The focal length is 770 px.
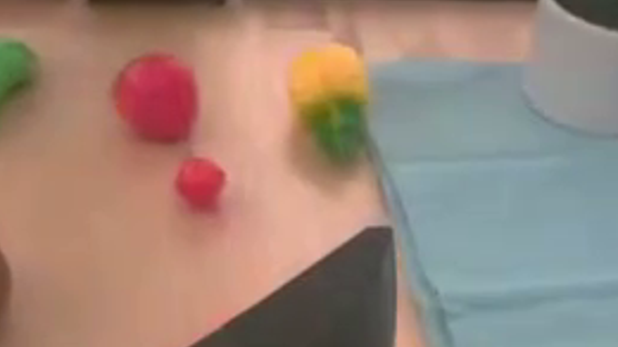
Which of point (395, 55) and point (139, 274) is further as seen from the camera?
point (395, 55)

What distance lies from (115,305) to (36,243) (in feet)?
0.189

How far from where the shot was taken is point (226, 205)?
1.363 ft

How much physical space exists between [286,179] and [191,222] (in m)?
0.058

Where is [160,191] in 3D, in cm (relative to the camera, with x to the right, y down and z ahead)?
(-7.4, 0.9, 42.4)

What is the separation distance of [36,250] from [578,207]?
0.894ft

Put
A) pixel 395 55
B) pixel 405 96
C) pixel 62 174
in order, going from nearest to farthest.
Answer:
pixel 62 174 < pixel 405 96 < pixel 395 55

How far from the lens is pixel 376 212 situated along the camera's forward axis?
0.412 m

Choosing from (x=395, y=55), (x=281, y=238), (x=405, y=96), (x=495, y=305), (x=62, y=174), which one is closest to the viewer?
(x=495, y=305)

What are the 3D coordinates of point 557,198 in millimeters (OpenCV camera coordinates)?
(140, 14, 421)

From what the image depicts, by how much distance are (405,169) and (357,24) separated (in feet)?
0.613

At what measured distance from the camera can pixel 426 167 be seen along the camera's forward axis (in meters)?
0.440

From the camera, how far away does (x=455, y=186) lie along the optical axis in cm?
42.6

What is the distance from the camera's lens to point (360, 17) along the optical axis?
59.4 cm

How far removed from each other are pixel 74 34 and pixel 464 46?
0.268 metres

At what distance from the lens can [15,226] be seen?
40.0cm

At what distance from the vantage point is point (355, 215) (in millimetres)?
412

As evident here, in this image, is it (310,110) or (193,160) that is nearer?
(193,160)

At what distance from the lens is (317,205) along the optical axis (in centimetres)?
41.6

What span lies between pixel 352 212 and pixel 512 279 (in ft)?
0.301

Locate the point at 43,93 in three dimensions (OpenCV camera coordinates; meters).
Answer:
(-0.152, -0.048, 0.495)

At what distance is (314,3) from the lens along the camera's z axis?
0.609 metres

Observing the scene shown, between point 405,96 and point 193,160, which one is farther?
point 405,96
